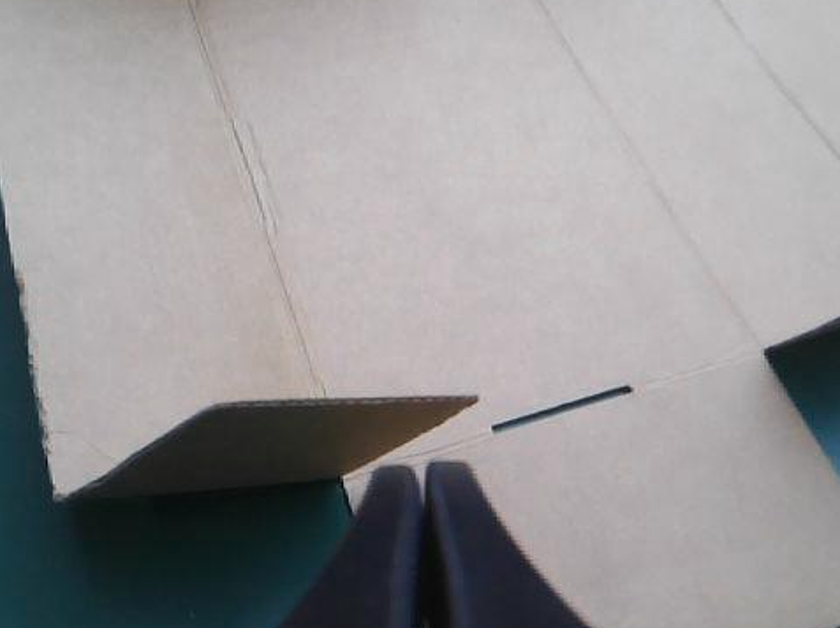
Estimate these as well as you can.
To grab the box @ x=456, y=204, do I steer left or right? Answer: right
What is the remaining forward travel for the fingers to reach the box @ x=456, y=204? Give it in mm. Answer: 272
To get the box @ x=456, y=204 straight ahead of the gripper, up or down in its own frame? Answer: down
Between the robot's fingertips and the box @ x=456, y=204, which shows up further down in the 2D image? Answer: the robot's fingertips
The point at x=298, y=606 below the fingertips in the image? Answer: yes
